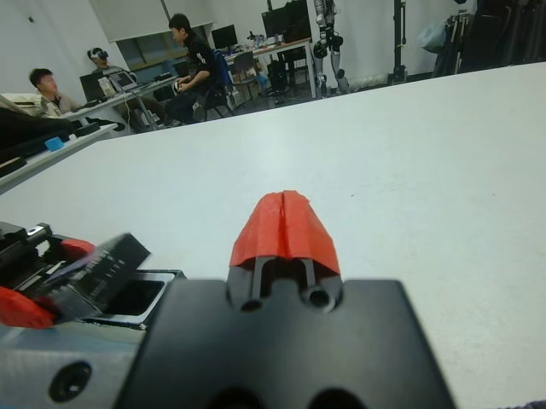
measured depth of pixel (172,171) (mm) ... 438
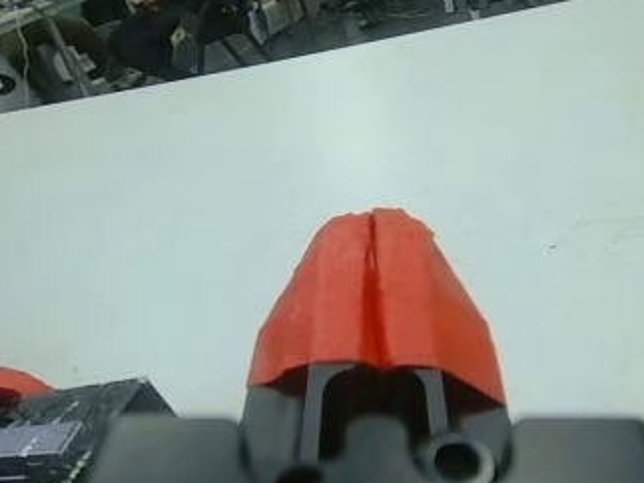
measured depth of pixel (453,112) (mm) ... 392
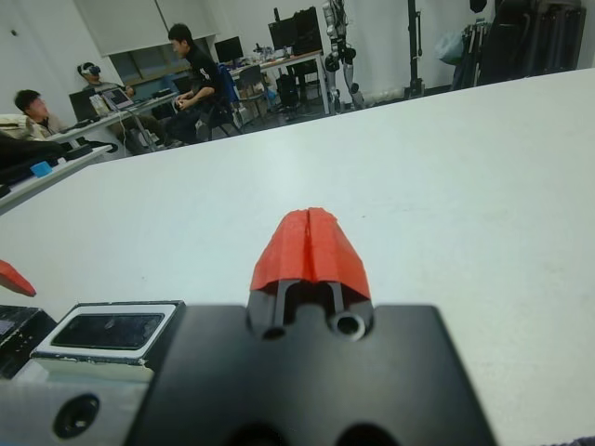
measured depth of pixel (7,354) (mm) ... 203
